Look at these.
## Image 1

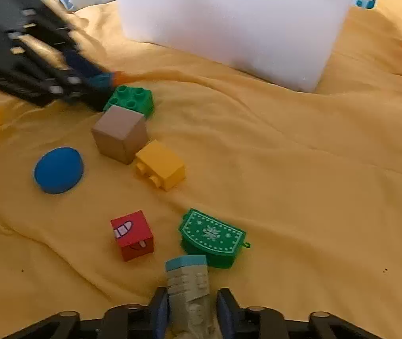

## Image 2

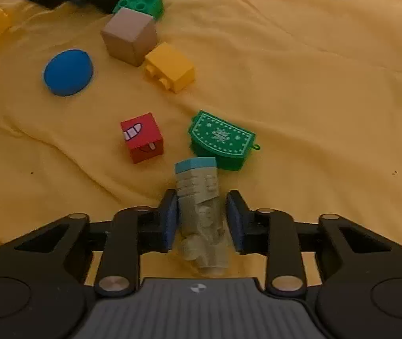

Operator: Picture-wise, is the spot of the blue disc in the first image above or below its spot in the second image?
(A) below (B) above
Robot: A
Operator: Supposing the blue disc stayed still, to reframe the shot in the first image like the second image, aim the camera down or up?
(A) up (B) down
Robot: B
